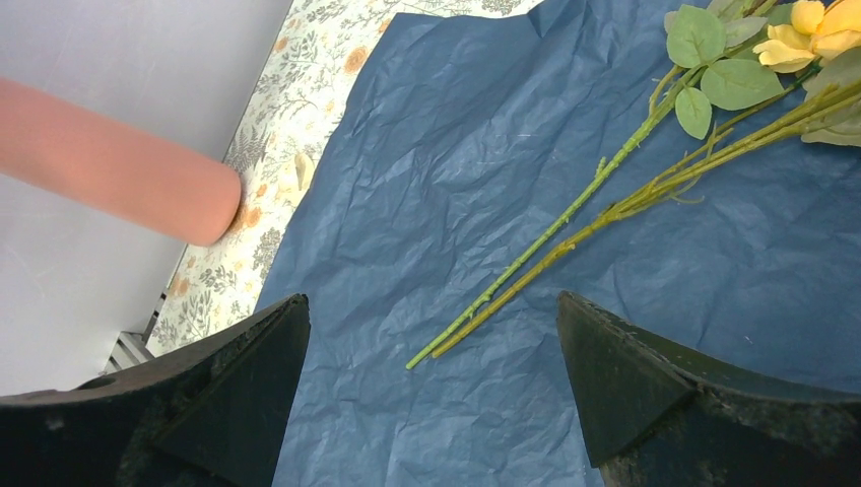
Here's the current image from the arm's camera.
Estimate the camera's range to the yellow rose @ (823, 32). [inches] Format: JSON Answer: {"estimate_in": 9}
Estimate the camera's range to the blue paper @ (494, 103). [inches] Format: JSON Answer: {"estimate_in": 15}
Horizontally speaking, is the yellow rose @ (823, 32) right of the tool tip? Format: JSON Answer: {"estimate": true}
How far to the left or right of where the gripper is pointing is the blue paper? [inches] Format: JSON Count right as positive. Answer: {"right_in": 2}
